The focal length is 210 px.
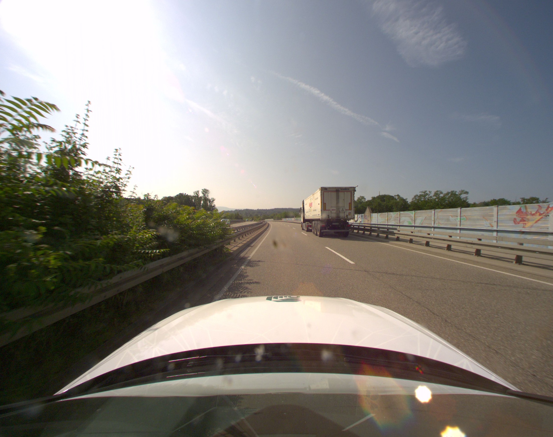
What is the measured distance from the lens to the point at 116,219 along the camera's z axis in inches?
126

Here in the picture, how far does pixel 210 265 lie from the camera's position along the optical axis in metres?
6.06

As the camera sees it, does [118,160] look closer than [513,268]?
Yes

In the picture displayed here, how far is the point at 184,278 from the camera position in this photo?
491cm

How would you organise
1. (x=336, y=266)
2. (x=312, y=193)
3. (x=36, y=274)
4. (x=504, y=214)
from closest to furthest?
(x=36, y=274) → (x=336, y=266) → (x=504, y=214) → (x=312, y=193)

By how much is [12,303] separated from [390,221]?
71.1 ft

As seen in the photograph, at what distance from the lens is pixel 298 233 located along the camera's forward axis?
66.8 ft

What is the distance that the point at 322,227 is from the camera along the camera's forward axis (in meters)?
15.1

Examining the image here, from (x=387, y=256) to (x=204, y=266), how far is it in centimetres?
678

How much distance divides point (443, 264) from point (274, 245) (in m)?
7.53

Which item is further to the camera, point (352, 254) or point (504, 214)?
point (504, 214)

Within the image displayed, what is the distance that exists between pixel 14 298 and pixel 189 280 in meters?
3.33

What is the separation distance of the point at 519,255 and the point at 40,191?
427 inches

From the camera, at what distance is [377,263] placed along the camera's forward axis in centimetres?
687

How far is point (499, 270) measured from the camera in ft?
18.9

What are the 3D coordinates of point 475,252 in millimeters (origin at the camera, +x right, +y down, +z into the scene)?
(7464, 1352, 7933)

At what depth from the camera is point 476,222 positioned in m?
11.0

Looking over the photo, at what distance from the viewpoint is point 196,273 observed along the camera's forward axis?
5.39 meters

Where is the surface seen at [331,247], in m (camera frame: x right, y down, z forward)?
(2.64, 1.52, 10.65)

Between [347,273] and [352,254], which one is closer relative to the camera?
[347,273]

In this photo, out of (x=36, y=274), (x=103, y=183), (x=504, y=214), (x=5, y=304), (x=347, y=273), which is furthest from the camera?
(x=504, y=214)

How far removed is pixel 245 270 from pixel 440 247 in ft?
31.8

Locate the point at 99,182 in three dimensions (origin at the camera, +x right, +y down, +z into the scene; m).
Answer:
(-2.72, -0.51, 3.12)
